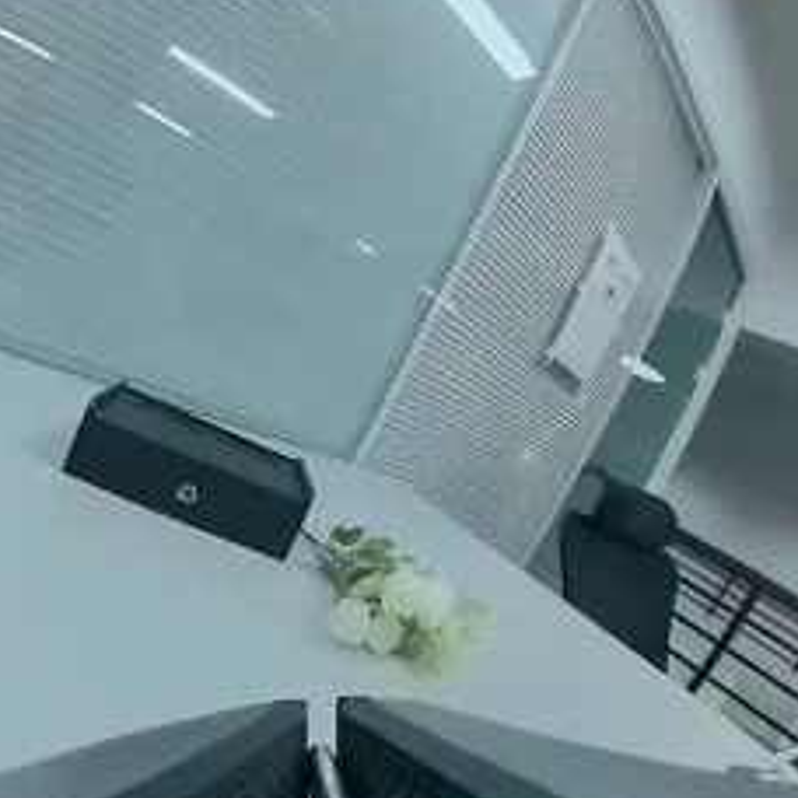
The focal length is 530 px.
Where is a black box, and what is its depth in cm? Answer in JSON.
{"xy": [190, 470], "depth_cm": 50.2}
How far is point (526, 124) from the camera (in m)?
1.121
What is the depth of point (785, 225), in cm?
230.4
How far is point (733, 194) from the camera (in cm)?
187.5
